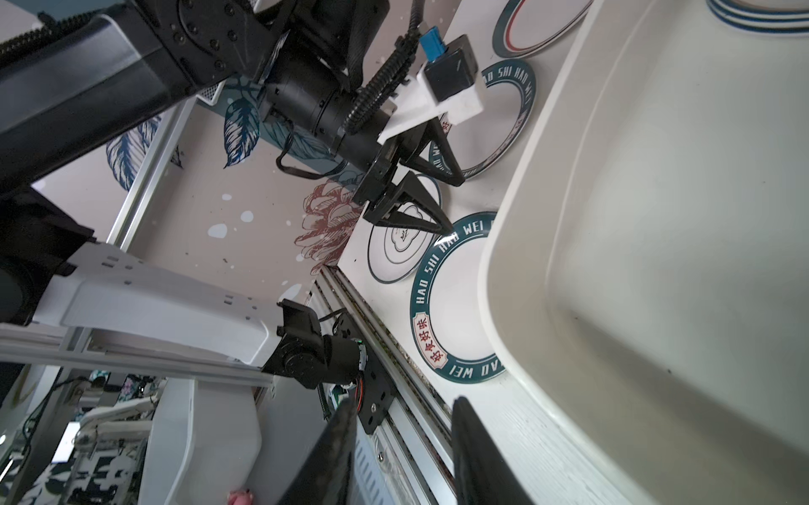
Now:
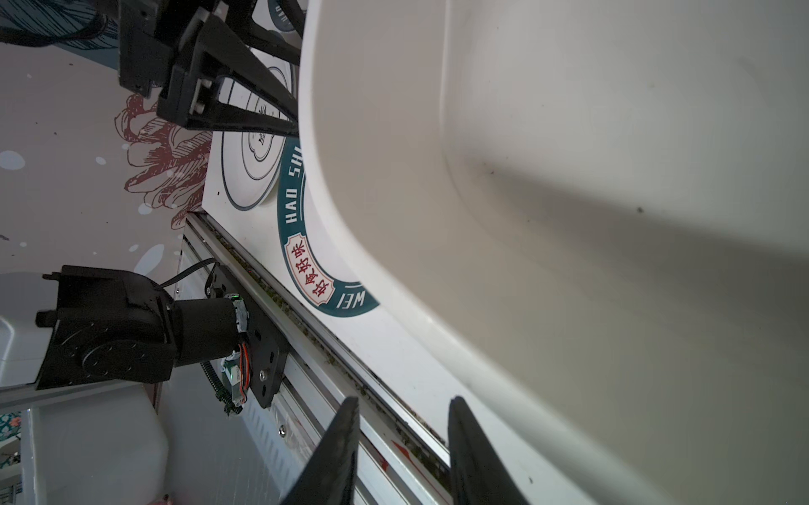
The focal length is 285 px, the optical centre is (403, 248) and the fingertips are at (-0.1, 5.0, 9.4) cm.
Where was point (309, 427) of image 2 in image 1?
[403, 459]
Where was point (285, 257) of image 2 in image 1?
[412, 326]
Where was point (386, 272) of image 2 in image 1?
[518, 365]
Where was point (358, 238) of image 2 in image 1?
[502, 339]
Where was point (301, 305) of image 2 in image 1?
[408, 362]
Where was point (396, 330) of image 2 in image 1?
[494, 403]
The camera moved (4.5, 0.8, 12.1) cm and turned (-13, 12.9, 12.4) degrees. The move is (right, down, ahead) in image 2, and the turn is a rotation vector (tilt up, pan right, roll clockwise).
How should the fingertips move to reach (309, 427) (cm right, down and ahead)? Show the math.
Same point in image 1: (403, 459)
Lens distortion: small
With the camera's turn undone = (403, 459) rotated by (13, -12.9, -12.4) degrees = (376, 376)
Parallax in x = 376 - 309 = 67 px
Pixels from centre = 376 - 403 = -27 px
Depth = (focal length * move right - pixels from centre * move ahead) / parallax = (285 * 4.5 - (-27) * 12.1) / 67 = (1282.5 - (-326.7)) / 67 = 1609.2 / 67 = 24.0 cm
Right of the camera ≈ -7.9 cm
Down from the camera ≈ 14.2 cm
From the fingertips = (right, down, depth) - fingertips = (-7.9, 14.2, 24.0) - (-0.1, 5.0, 9.4) = (-7.8, 9.2, 14.6) cm
Between the fingers? no
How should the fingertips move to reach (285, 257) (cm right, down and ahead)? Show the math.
Same point in image 1: (412, 326)
Lens distortion: small
With the camera's turn undone = (412, 326) rotated by (13, -12.9, -12.4) degrees = (358, 264)
Parallax in x = 358 - 285 = 73 px
Pixels from centre = 358 - 403 = -45 px
Depth = (focal length * move right - pixels from centre * move ahead) / parallax = (285 * 4.5 - (-45) * 12.1) / 73 = (1282.5 - (-544.5)) / 73 = 1827 / 73 = 25.0 cm
Right of the camera = (x - centre x) * depth / focal length = (285 - 403) * 25.0 / 285 = -10.4 cm
Down from the camera = (y - centre y) * depth / focal length = (257 - 248) * 25.0 / 285 = 0.8 cm
From the fingertips = (right, down, depth) - fingertips = (-10.4, 0.8, 25.0) - (-0.1, 5.0, 9.4) = (-10.3, -4.2, 15.6) cm
Between the fingers? no
